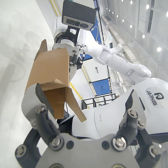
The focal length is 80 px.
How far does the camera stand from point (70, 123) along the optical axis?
74.7cm

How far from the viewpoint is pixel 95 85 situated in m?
4.242

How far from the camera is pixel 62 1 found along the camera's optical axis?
2.199m

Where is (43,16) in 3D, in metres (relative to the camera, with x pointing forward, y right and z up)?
(0.491, -0.243, 0.399)

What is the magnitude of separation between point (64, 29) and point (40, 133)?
283 mm

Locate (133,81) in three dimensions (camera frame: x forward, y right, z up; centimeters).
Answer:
(50.4, 31.4, 1.9)

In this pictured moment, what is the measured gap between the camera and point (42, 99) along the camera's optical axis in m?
0.090

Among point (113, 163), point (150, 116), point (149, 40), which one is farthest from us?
point (149, 40)

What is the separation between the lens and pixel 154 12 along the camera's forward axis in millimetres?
2946

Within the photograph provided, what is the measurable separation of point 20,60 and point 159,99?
0.541m

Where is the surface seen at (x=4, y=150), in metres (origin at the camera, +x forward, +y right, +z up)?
(0.179, -0.189, -0.156)

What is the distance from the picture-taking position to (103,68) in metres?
3.751

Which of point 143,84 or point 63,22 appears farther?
point 143,84

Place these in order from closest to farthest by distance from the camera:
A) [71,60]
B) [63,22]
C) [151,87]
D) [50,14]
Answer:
[63,22]
[71,60]
[151,87]
[50,14]

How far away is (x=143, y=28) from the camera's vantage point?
3691mm

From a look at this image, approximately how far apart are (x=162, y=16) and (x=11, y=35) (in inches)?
182.36

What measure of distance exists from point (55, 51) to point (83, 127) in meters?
0.472

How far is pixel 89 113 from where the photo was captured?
53.8 cm

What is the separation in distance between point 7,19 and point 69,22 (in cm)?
25.3

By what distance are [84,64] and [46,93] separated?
3639 millimetres

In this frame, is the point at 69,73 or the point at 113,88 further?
the point at 113,88

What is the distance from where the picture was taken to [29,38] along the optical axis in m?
0.349

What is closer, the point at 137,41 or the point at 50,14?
the point at 50,14
